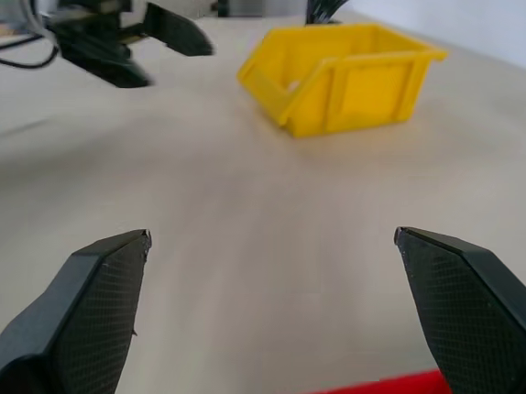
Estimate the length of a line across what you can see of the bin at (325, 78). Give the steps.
Physical size ≈ 19.3 cm
Opposite edges: (243, 86), (428, 69)
Size in pixels = √((428 − 243)² + (86 − 69)²) = 186 px
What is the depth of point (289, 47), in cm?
41.1
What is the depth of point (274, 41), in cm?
40.1
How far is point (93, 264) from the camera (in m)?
0.071
